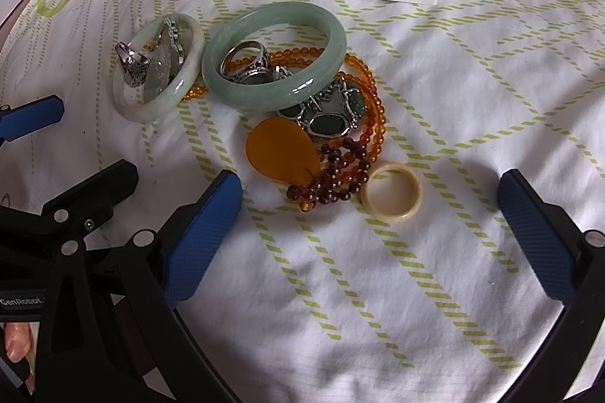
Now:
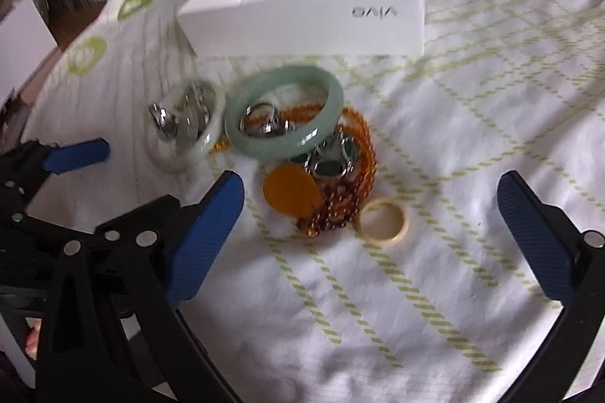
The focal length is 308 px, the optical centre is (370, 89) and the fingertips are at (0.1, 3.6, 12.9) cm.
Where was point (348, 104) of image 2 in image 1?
[350, 51]
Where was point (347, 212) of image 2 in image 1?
[353, 181]
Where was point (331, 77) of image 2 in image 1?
[332, 17]
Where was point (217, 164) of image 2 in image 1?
[190, 115]
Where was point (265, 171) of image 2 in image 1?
[248, 124]
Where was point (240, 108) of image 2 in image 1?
[221, 49]
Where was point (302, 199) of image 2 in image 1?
[295, 163]
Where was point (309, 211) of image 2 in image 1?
[304, 178]
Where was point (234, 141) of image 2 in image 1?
[212, 86]
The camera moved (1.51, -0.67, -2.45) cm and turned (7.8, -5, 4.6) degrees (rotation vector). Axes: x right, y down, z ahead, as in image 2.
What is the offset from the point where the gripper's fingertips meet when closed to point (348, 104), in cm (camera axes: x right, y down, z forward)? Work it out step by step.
In image 1: (350, 51)
Lens distortion: small
Corrected for the turn = (350, 51) rotated by (-7.8, 5, -4.6) degrees = (376, 94)
Parallax in x = 376 − 348 = 28 px
Pixels from centre = 376 − 370 = 6 px
Depth = (focal length × move right − pixels from centre × move ahead) / parallax = (308 × 1.51 − 6 × (-2.45)) / 28 = (465.08 − (-14.7)) / 28 = 479.78 / 28 = 17.1 cm
Right of the camera = (x − centre x) × depth / focal length = (348 − 370) × 17.1 / 308 = -1.2 cm
Down from the camera = (y − centre y) × depth / focal length = (104 − 89) × 17.1 / 308 = 0.8 cm
From the fingertips = (right, down, depth) − fingertips = (-1.2, 0.8, 17.1) − (0.1, 3.6, 12.9) = (-1.3, -2.8, 4.2) cm
Would closing now pinch that exact spot? no
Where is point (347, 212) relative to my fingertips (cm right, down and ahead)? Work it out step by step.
In image 1: (353, 181)
Lens distortion: small
Corrected for the turn = (353, 181) rotated by (-7.8, 5, -4.6) degrees = (389, 229)
Parallax in x = 389 − 347 = 42 px
Pixels from centre = 389 − 370 = 19 px
Depth = (focal length × move right − pixels from centre × move ahead) / parallax = (308 × 1.51 − 19 × (-2.45)) / 42 = (465.08 − (-46.55)) / 42 = 511.63 / 42 = 12.2 cm
Right of the camera ≈ -1.0 cm
Down from the camera ≈ 5.2 cm
From the fingertips = (right, down, depth) − fingertips = (-1.0, 5.2, 12.2) − (0.1, 3.6, 12.9) = (-1.1, 1.6, -0.7) cm
Would closing now pinch that exact spot? maybe
